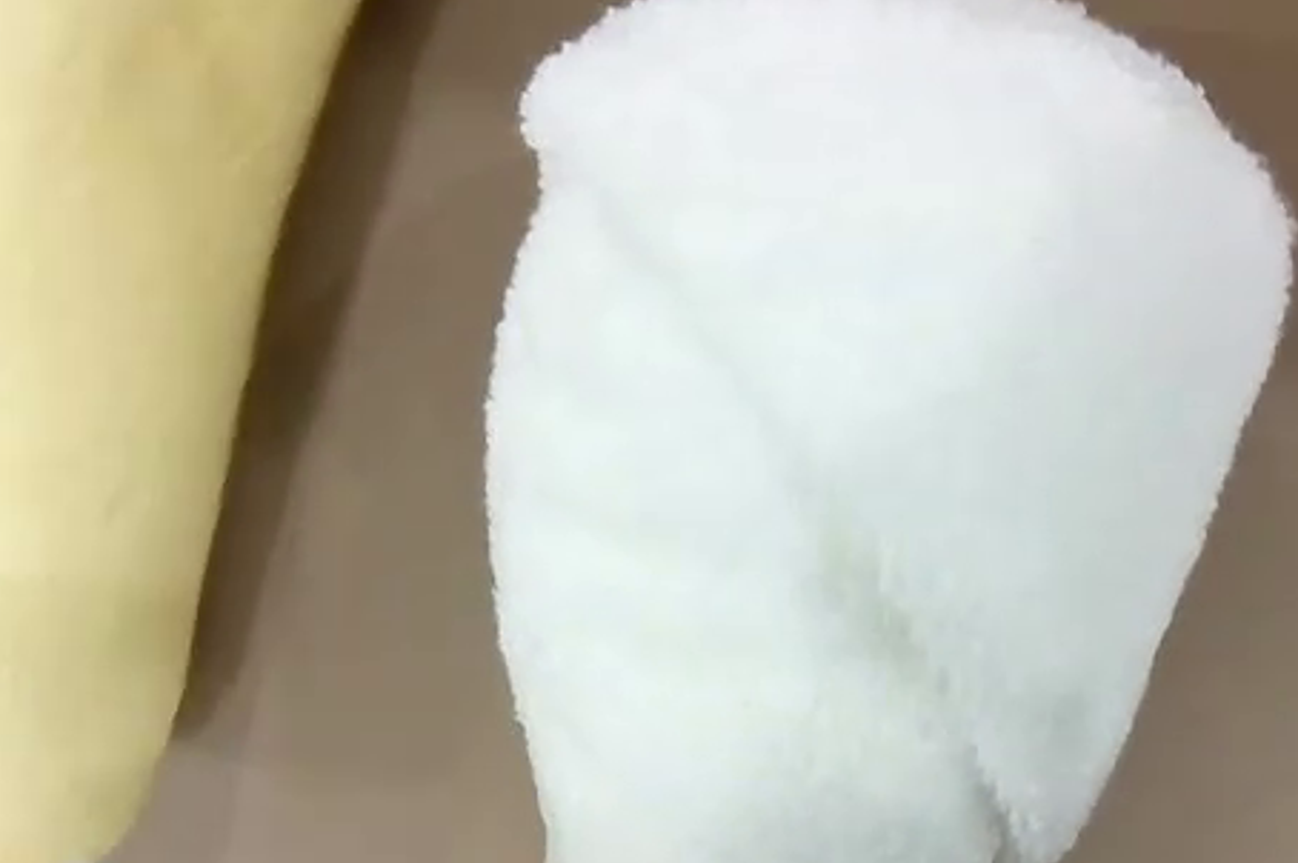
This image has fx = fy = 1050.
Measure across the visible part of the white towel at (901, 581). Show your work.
Physical size ≈ 6.7 cm
Edges: (491, 534), (1173, 613)
Size in the image = √((1173 - 491)² + (613 - 534)²) = 687 px
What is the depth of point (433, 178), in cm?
16.8
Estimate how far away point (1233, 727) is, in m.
0.195
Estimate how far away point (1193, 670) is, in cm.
19.1
